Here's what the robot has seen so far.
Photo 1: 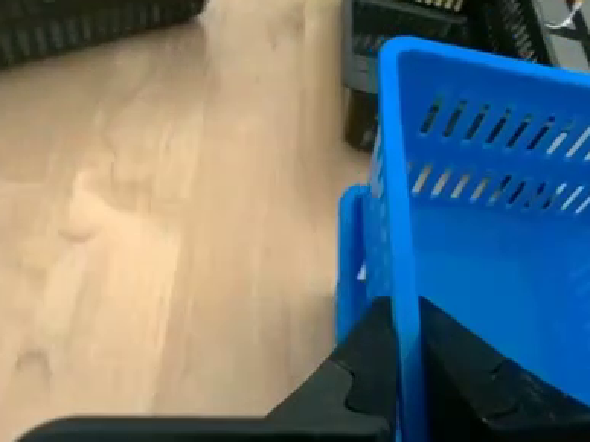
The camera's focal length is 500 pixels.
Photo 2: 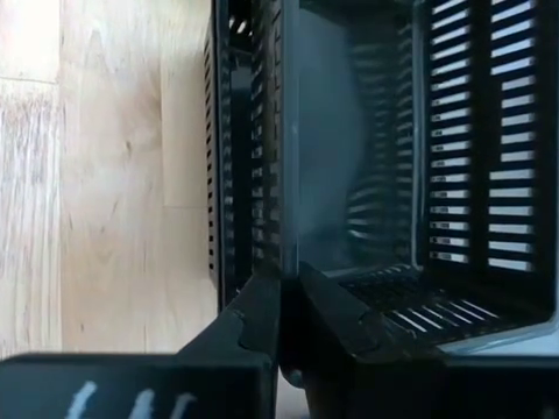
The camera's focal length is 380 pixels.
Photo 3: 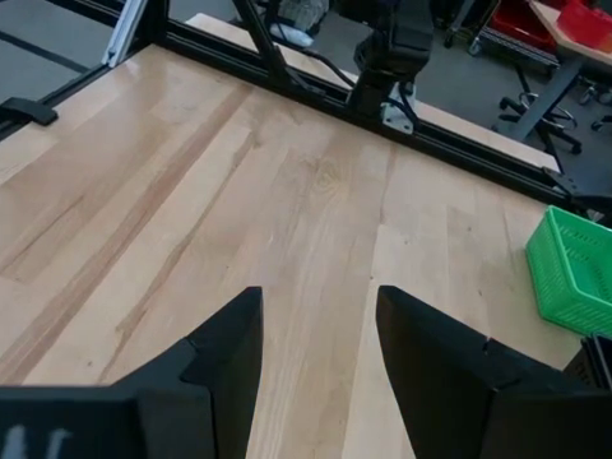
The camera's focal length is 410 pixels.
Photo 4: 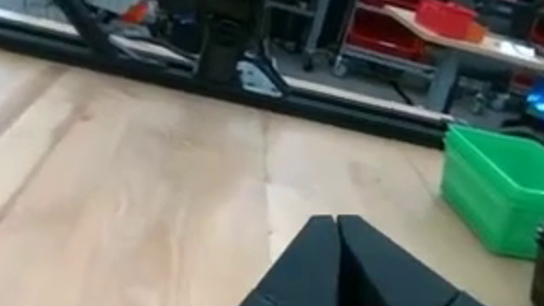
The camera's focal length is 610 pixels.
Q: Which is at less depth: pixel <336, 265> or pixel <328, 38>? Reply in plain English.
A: Pixel <336, 265>, it seems.
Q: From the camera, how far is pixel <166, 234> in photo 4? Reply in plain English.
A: It's roughly 43.6 cm from the lens.
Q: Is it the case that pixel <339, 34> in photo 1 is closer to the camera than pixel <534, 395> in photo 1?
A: No
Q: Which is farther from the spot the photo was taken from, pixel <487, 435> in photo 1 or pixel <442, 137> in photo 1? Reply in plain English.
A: Pixel <442, 137> in photo 1 sits farther back.
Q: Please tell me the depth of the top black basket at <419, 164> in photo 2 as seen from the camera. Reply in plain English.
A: It's roughly 19.4 cm from the lens.
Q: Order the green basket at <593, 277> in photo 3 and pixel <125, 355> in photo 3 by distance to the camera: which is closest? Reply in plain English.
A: Pixel <125, 355> in photo 3 is nearer.
